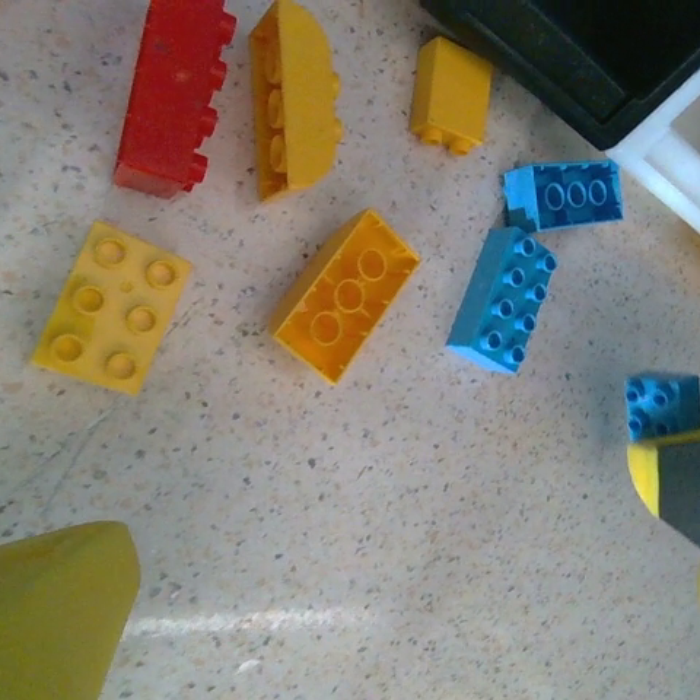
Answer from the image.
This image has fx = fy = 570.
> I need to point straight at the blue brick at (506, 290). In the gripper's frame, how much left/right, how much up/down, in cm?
4.1 centimetres right, then 2.4 centimetres down
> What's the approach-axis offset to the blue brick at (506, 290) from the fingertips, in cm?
approx. 18.3 centimetres
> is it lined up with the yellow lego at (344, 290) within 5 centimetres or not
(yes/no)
yes
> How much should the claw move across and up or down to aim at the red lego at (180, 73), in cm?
7.4 centimetres left, then 7.0 centimetres up
